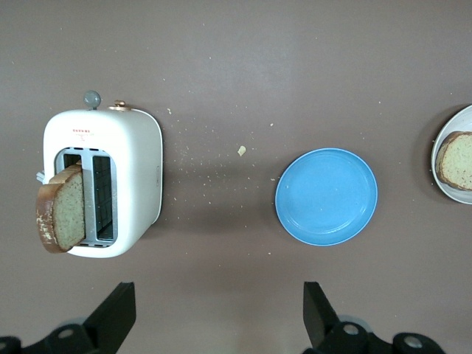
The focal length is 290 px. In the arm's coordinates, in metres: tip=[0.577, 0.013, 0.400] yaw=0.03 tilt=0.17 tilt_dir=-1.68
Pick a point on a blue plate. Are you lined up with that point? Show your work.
Blue plate: at (327, 189)
Where the gripper would land: (238, 158)
Error right in the picture: about 0.174 m
Error up in the picture: about -0.064 m
Picture right, in the arm's axes = (cos(yaw), sin(yaw)) = (cos(0.03), sin(0.03)) = (1.000, 0.030)
Picture up, in the arm's axes = (-sin(yaw), cos(yaw)) = (-0.030, 1.000)
Move = error right * picture right + error up * picture up = 0.174 * (1.000, 0.030) + (-0.064) * (-0.030, 1.000) = (0.176, -0.059) m
New position = tip + move = (0.577, 0.013) + (0.176, -0.059) = (0.753, -0.046) m
Distance to move = sqrt(0.176^2 + (-0.059)^2) = 0.186 m
Lined up (within 0.02 m)? 0.186 >= 0.02, so no
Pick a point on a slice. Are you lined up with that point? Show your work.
Slice: at (60, 203)
Where the gripper would land: (238, 158)
Error right in the picture: about -0.223 m
Error up in the picture: about -0.016 m
Picture right, in the arm's axes = (cos(yaw), sin(yaw)) = (cos(0.03), sin(0.03)) = (1.000, 0.030)
Picture up, in the arm's axes = (-sin(yaw), cos(yaw)) = (-0.030, 1.000)
Move = error right * picture right + error up * picture up = -0.223 * (1.000, 0.030) + (-0.016) * (-0.030, 1.000) = (-0.223, -0.023) m
New position = tip + move = (0.577, 0.013) + (-0.223, -0.023) = (0.354, -0.010) m
Distance to move = sqrt((-0.223)^2 + (-0.023)^2) = 0.224 m
Lined up (within 0.02 m)? 0.224 >= 0.02, so no
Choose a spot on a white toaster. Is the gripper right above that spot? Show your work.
White toaster: at (116, 140)
Where the gripper would land: (238, 158)
Error right in the picture: about -0.163 m
Error up in the picture: about 0.056 m
Picture right, in the arm's axes = (cos(yaw), sin(yaw)) = (cos(0.03), sin(0.03)) = (1.000, 0.030)
Picture up, in the arm's axes = (-sin(yaw), cos(yaw)) = (-0.030, 1.000)
Move = error right * picture right + error up * picture up = -0.163 * (1.000, 0.030) + 0.056 * (-0.030, 1.000) = (-0.165, 0.051) m
New position = tip + move = (0.577, 0.013) + (-0.165, 0.051) = (0.412, 0.064) m
Distance to move = sqrt((-0.165)^2 + 0.051^2) = 0.173 m
Lined up (within 0.02 m)? 0.173 >= 0.02, so no
